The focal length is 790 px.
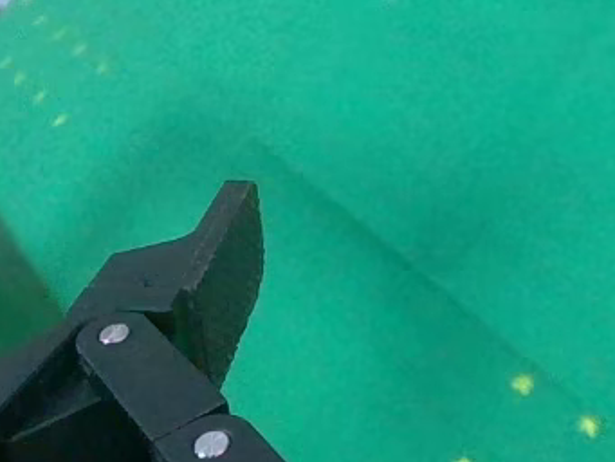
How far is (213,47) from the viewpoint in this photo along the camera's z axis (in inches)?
37.18

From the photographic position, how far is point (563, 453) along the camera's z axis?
0.508 meters

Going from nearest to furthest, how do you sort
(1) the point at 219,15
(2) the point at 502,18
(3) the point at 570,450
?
(3) the point at 570,450 < (2) the point at 502,18 < (1) the point at 219,15

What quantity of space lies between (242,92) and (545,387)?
1.626 ft

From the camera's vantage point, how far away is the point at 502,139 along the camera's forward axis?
0.641 meters

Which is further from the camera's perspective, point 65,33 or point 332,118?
point 65,33

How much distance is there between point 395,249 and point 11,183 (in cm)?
60.4

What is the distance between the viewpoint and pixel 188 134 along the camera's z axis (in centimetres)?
91.0

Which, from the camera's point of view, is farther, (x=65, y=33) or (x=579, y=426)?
(x=65, y=33)

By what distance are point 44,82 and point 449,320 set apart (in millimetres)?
747

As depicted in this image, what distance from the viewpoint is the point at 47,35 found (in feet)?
3.854

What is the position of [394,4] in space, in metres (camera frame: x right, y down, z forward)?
(0.089, -0.233, 0.793)

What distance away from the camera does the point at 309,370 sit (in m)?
0.675

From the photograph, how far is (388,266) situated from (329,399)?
11.7cm

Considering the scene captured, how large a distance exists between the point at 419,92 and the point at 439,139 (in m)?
0.063

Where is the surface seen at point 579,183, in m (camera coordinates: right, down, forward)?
(0.208, -0.036, 0.578)

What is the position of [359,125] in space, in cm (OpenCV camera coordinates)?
(5.2, -10.1, 75.4)

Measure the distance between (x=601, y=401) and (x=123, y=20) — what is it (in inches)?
32.11

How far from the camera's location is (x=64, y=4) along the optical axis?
3.874ft

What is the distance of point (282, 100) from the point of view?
0.840m

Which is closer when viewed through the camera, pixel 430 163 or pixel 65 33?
pixel 430 163

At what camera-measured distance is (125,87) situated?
1018 millimetres

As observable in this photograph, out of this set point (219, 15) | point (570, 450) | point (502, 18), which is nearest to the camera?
point (570, 450)
